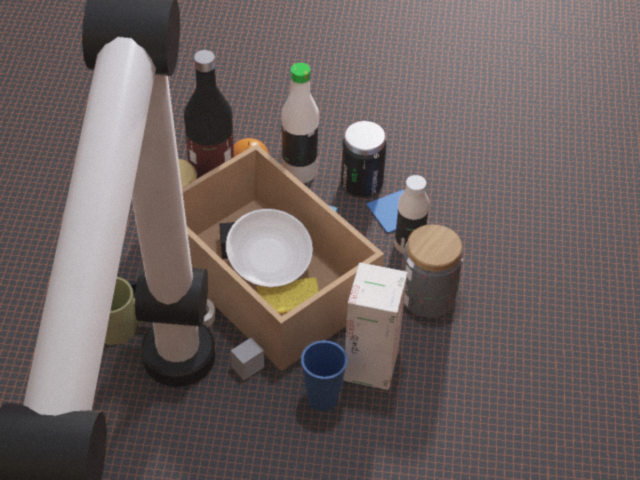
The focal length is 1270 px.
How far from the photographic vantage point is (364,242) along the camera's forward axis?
75.31 inches

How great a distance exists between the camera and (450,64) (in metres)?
2.354

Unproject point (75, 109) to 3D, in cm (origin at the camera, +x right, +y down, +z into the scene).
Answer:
(-43.4, -23.2, 225.7)

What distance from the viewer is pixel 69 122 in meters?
2.236

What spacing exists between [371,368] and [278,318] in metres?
0.158

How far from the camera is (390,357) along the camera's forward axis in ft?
5.977

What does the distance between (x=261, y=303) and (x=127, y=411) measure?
0.253 meters

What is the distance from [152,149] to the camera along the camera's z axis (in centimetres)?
148.7

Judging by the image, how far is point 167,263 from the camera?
66.08 inches

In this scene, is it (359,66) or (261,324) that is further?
(359,66)

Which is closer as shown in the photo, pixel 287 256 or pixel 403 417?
pixel 403 417

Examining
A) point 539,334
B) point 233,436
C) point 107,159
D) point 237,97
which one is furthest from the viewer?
point 237,97

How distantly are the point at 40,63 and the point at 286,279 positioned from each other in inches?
27.82

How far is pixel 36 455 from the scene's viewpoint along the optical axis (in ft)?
3.726

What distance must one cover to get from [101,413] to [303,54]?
1299mm

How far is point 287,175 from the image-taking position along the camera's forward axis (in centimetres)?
199.9

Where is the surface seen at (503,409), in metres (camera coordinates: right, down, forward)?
(0.270, 0.249, 1.867)

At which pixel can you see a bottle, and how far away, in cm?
(411, 210), 197.6 cm
